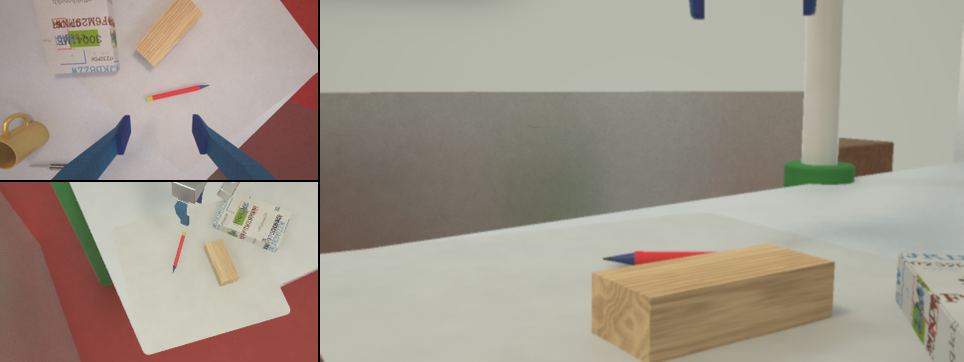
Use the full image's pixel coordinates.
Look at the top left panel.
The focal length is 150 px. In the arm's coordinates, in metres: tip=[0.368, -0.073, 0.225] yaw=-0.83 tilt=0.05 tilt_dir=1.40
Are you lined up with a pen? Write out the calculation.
Pen: at (175, 92)
Going straight down, the gripper lands at: (163, 86)
Error right in the picture ≈ 0.025 m
Error up in the picture ≈ -0.011 m
Picture right, in the arm's axes = (cos(yaw), sin(yaw)) = (cos(-0.83), sin(-0.83)) = (0.675, -0.738)
Picture up, in the arm's axes = (-sin(yaw), cos(yaw)) = (0.738, 0.675)
Move = error right × picture right + error up × picture up = 0.025 × (0.675, -0.738) + (-0.011) × (0.738, 0.675) = (0.009, -0.026) m
New position = tip + move = (0.368, -0.073) + (0.009, -0.026) = (0.377, -0.099) m
Length of the move = √(0.009² + (-0.026)²) = 0.028 m
Lined up (within 0.02 m)? 0.028 ≥ 0.02, so no
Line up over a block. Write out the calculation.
Block: at (168, 30)
Going straight down, the gripper lands at: (163, 86)
Error right in the picture ≈ 0.010 m
Error up in the picture ≈ 0.107 m
Picture right, in the arm's axes = (cos(yaw), sin(yaw)) = (cos(-0.83), sin(-0.83)) = (0.675, -0.738)
Picture up, in the arm's axes = (-sin(yaw), cos(yaw)) = (0.738, 0.675)
Move = error right × picture right + error up × picture up = 0.010 × (0.675, -0.738) + 0.107 × (0.738, 0.675) = (0.086, 0.065) m
New position = tip + move = (0.368, -0.073) + (0.086, 0.065) = (0.454, -0.008) m
Length of the move = √(0.086² + 0.065²) = 0.108 m
Lined up already (within 0.02 m)? 0.108 ≥ 0.02, so no
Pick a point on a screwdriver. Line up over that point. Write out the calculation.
Screwdriver: at (50, 166)
Going straight down, the gripper lands at: (163, 86)
Error right in the picture ≈ -0.281 m
Error up in the picture ≈ -0.199 m
Picture right, in the arm's axes = (cos(yaw), sin(yaw)) = (cos(-0.83), sin(-0.83)) = (0.675, -0.738)
Picture up, in the arm's axes = (-sin(yaw), cos(yaw)) = (0.738, 0.675)
Move = error right × picture right + error up × picture up = -0.281 × (0.675, -0.738) + (-0.199) × (0.738, 0.675) = (-0.337, 0.073) m
New position = tip + move = (0.368, -0.073) + (-0.337, 0.073) = (0.031, 0.000) m
Length of the move = √((-0.337)² + 0.073²) = 0.345 m
Lined up already (within 0.02 m)? 0.345 ≥ 0.02, so no
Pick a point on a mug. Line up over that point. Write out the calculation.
Mug: at (20, 140)
Going straight down, the gripper lands at: (163, 86)
Error right in the picture ≈ -0.282 m
Error up in the picture ≈ -0.095 m
Picture right, in the arm's axes = (cos(yaw), sin(yaw)) = (cos(-0.83), sin(-0.83)) = (0.675, -0.738)
Picture up, in the arm's axes = (-sin(yaw), cos(yaw)) = (0.738, 0.675)
Move = error right × picture right + error up × picture up = -0.282 × (0.675, -0.738) + (-0.095) × (0.738, 0.675) = (-0.260, 0.144) m
New position = tip + move = (0.368, -0.073) + (-0.260, 0.144) = (0.108, 0.071) m
Length of the move = √((-0.260)² + 0.144²) = 0.297 m
Lined up already (within 0.02 m)? 0.297 ≥ 0.02, so no
